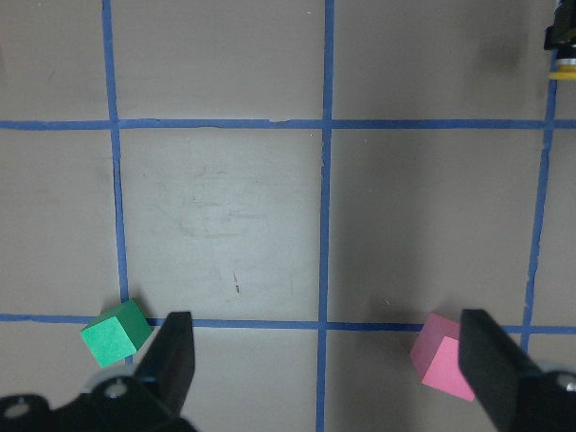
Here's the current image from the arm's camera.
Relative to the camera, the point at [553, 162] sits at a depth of 483 millimeters.
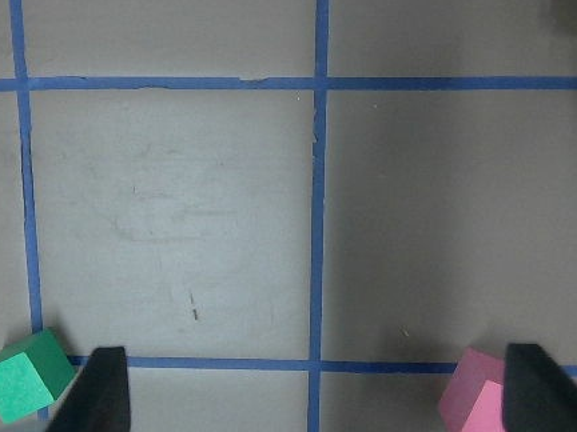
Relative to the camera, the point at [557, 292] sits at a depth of 522 millimeters.
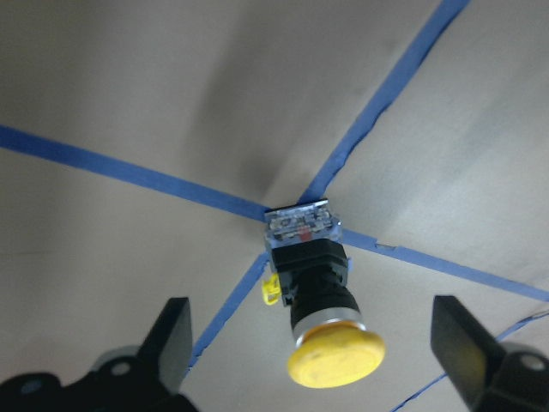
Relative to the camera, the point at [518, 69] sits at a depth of 177 millimeters.
